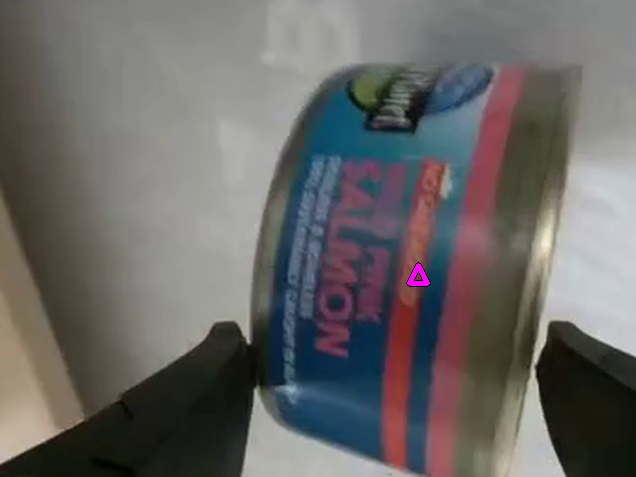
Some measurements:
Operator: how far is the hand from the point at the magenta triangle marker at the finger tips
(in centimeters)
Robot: About 2.8 centimeters
